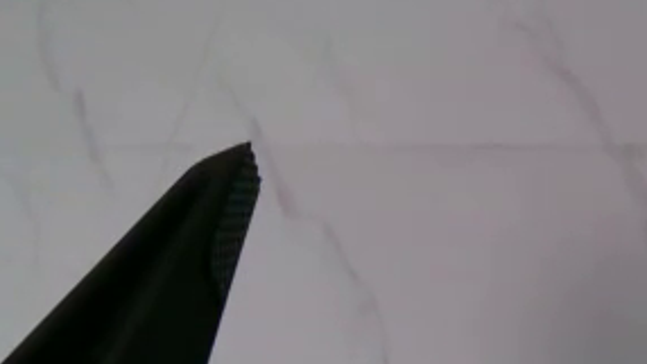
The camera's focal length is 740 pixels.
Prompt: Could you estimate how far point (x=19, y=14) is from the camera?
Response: 149.4 cm.

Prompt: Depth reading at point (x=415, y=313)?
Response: 82.2 cm.

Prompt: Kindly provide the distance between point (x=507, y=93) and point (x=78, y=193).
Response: 67.1 cm.

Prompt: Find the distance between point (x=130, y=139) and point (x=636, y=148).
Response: 75.6 cm.

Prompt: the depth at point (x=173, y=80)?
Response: 120.1 cm.

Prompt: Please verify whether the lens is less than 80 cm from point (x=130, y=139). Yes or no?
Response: No.

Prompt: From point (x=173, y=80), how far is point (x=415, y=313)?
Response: 58.4 cm.

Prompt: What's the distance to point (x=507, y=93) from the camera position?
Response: 87.6 cm.

